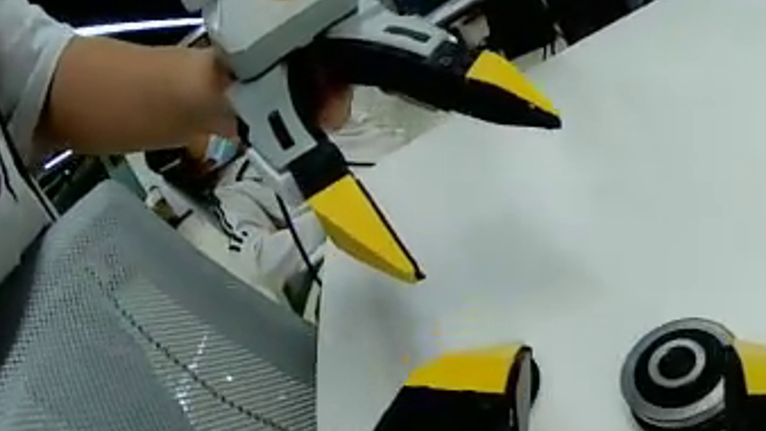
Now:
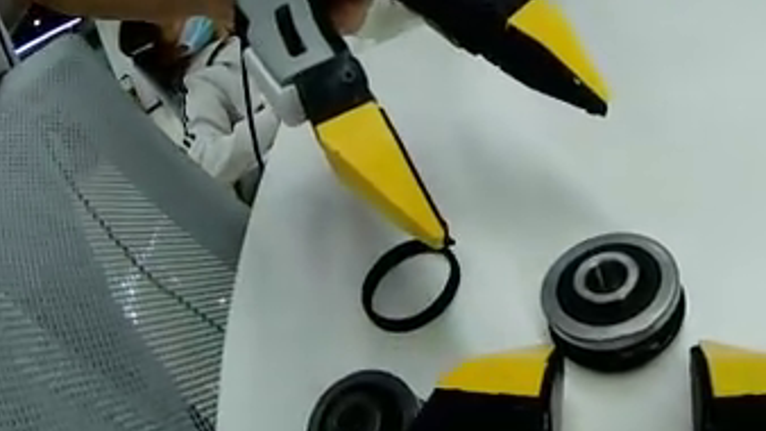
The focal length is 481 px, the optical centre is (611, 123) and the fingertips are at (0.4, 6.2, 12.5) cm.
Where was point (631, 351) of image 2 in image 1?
[706, 423]
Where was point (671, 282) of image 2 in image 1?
[727, 346]
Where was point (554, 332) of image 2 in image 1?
[636, 414]
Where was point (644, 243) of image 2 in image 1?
[705, 326]
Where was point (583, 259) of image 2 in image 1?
[654, 348]
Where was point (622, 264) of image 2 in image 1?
[689, 349]
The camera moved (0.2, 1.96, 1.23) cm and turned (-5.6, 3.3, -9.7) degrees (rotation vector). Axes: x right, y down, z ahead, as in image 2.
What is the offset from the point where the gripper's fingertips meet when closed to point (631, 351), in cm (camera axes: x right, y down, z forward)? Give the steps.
Same point in image 1: (706, 423)
Lens distortion: too large to triangulate
Depth: about 12.3 cm
Right of the camera: about 0.5 cm
Down from the camera: about 6.3 cm
From the fingertips = (right, down, depth) - fingertips = (0.5, 6.3, 12.3) - (0.4, 6.2, 12.5) = (0.1, 0.1, -0.2) cm
Between the fingers? yes
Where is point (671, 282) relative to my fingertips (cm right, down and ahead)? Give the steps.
Same point in image 1: (727, 346)
Lens distortion: too large to triangulate
Depth: about 13.2 cm
Right of the camera: about 1.7 cm
Down from the camera: about 4.6 cm
From the fingertips = (right, down, depth) - fingertips = (1.7, 4.6, 13.2) - (0.4, 6.2, 12.5) = (1.3, -1.6, 0.7) cm
Between the fingers? maybe
